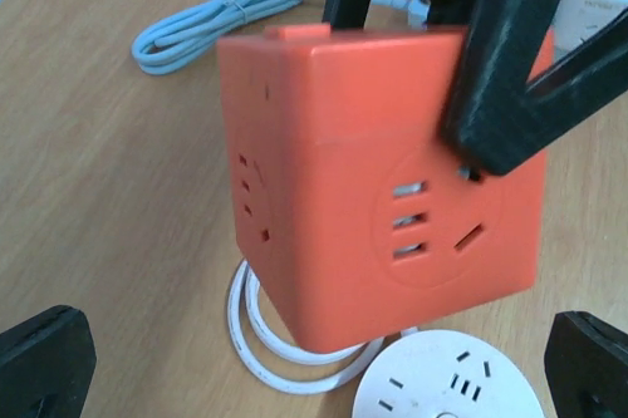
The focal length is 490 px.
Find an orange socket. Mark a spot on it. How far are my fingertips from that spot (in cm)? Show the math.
Where the fingertips would meet: pixel (319, 336), depth ≈ 9.5 cm
Orange socket: pixel (366, 235), depth ≈ 9.1 cm
Forward = object depth − fingertip depth = 9.1 − 9.5 = -0.4 cm
Right of the fingertips ≈ 0.9 cm
Down from the fingertips ≈ -2.0 cm
Straight-line distance = √(forward² + right² + down²) = √((-0.4)² + 0.9² + (-2.0)²) = 2.2 cm
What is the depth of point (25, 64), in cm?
44.6
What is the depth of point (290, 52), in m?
0.080
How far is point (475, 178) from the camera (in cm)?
9.7
